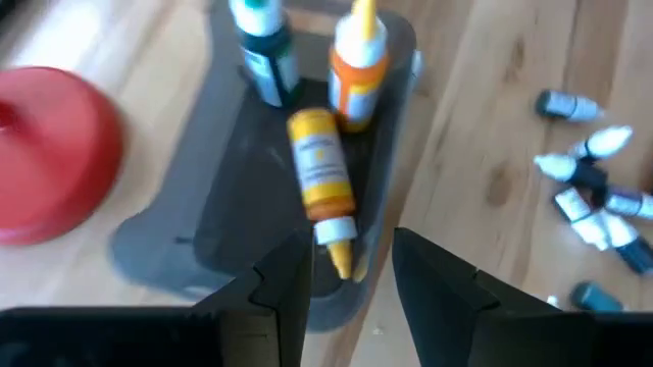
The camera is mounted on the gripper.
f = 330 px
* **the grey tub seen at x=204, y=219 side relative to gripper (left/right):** left
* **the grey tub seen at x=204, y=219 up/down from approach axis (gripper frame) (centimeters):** down by 5.8
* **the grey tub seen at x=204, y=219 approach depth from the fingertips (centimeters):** 13.8
